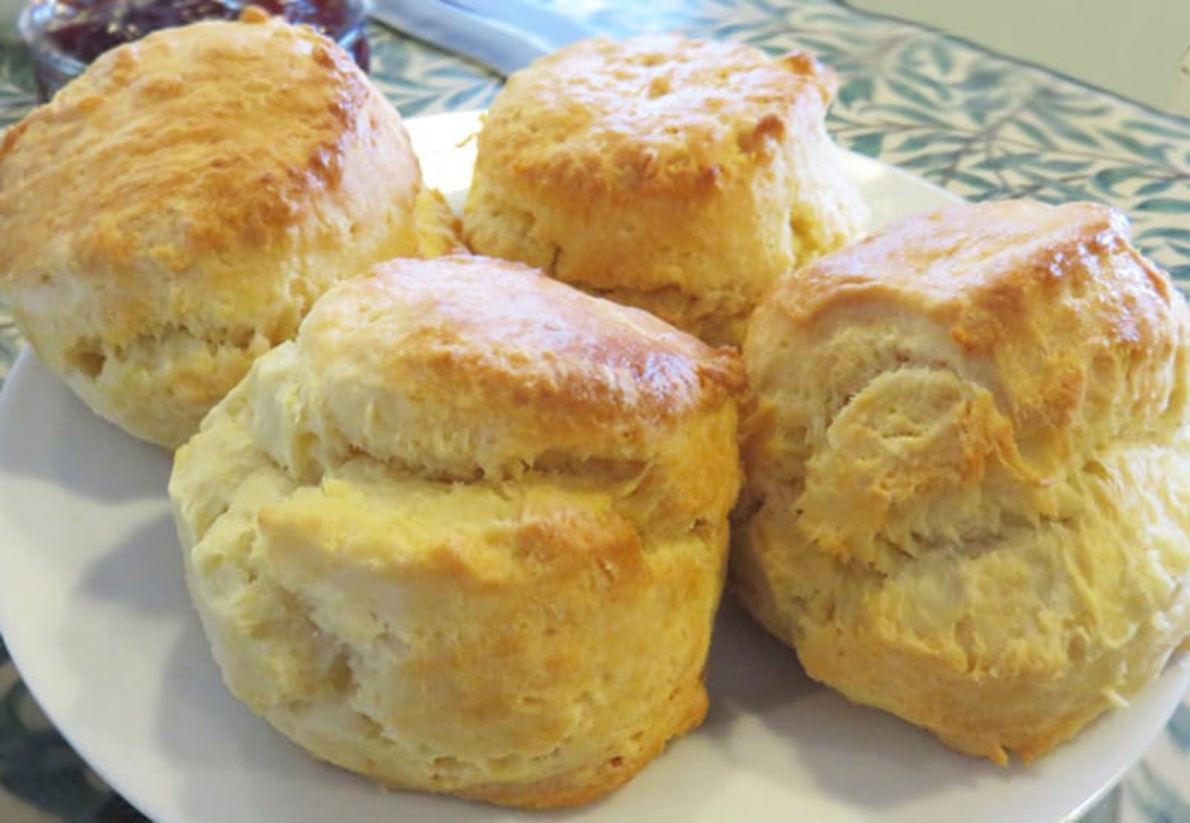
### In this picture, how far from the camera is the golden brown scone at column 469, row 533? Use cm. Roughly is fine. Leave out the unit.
22

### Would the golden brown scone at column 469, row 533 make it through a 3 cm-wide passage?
no

